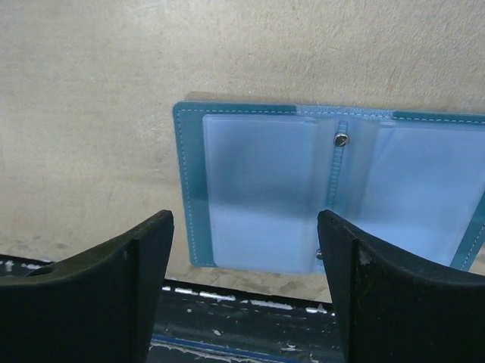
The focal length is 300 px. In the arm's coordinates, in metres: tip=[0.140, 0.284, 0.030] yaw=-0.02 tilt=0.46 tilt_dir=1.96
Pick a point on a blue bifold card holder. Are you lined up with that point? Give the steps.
Blue bifold card holder: at (263, 166)
Where the gripper would land: (251, 199)
Gap right in the image ≈ 0.006 m
Gap up in the image ≈ 0.021 m
Image right, in the arm's axes = (cos(yaw), sin(yaw)) = (cos(-0.02), sin(-0.02)) = (1.000, -0.020)
Image up, in the arm's axes = (-sin(yaw), cos(yaw)) = (0.020, 1.000)
Move = gap right × image right + gap up × image up = 0.006 × (1.000, -0.020) + 0.021 × (0.020, 1.000) = (0.006, 0.021) m
Goal = tip + move = (0.140, 0.284) + (0.006, 0.021) = (0.146, 0.305) m
Distance to move = √(0.006² + 0.021²) = 0.022 m
Lined up (within 0.02 m)? 0.022 ≥ 0.02, so no
